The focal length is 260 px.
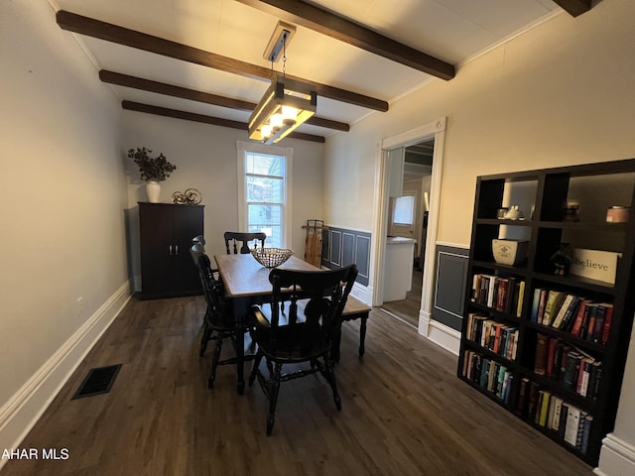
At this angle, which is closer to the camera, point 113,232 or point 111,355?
point 111,355

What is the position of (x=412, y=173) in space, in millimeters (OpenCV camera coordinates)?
(2348, -1610, 6465)

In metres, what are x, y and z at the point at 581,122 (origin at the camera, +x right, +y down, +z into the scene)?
(1.69, -0.74, 1.67)

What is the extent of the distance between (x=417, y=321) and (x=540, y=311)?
161cm

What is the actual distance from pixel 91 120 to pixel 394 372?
3.65m

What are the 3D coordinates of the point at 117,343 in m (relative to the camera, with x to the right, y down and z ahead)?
(-1.89, 1.00, 2.46)

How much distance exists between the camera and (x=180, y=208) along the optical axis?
3.63 meters

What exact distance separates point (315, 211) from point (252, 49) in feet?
10.1

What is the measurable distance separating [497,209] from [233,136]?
3.90m

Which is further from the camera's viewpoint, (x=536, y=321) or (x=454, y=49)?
(x=454, y=49)

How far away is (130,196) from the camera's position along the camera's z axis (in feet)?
12.5

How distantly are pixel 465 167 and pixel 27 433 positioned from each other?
11.8 ft

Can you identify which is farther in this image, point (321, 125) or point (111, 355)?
point (321, 125)

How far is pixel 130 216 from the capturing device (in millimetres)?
3805

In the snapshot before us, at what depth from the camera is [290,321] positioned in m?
1.58

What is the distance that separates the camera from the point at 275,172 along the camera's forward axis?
189 inches

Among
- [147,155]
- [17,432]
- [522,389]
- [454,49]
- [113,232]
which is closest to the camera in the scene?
[17,432]

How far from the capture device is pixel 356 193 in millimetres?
4035

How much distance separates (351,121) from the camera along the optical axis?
405 centimetres

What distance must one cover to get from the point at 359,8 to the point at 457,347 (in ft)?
9.47

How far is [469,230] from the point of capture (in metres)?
2.38

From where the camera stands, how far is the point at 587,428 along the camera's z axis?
1.43 metres

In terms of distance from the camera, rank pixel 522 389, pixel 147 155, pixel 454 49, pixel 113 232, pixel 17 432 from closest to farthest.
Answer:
pixel 17 432
pixel 522 389
pixel 454 49
pixel 113 232
pixel 147 155
